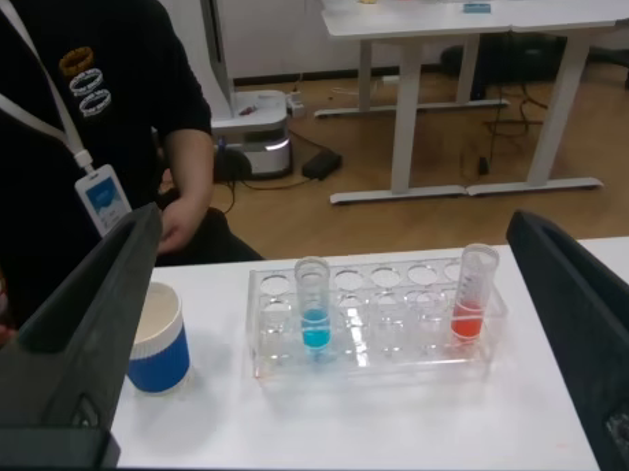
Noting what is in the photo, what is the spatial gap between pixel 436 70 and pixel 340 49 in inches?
28.25

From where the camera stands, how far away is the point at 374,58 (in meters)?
3.268

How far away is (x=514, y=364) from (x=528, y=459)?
0.093 meters

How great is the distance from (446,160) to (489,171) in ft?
0.705

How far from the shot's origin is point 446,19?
154.6 centimetres

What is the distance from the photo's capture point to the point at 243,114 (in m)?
2.059

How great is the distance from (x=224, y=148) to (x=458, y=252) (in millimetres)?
1609

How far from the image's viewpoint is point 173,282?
54.3cm

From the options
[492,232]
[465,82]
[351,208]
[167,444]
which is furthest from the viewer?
[465,82]

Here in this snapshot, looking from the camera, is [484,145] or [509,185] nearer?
[509,185]

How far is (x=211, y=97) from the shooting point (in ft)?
6.366

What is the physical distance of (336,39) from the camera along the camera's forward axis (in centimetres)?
145.3

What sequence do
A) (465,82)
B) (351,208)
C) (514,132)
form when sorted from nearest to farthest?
(351,208) < (514,132) < (465,82)

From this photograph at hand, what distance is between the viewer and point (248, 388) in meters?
0.423

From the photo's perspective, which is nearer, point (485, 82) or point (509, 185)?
point (509, 185)

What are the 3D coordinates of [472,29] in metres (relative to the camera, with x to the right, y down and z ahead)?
(0.514, -0.674, 1.464)

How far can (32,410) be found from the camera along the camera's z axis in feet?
0.227

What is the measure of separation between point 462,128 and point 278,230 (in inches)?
52.35

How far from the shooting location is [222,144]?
201.9 cm

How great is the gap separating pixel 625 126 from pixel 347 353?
8.760ft

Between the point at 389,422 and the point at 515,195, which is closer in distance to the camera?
the point at 389,422

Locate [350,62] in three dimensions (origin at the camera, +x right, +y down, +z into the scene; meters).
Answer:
(0.261, -1.284, 3.294)

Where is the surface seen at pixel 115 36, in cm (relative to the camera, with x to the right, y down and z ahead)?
(-27.4, -27.4, 59.6)
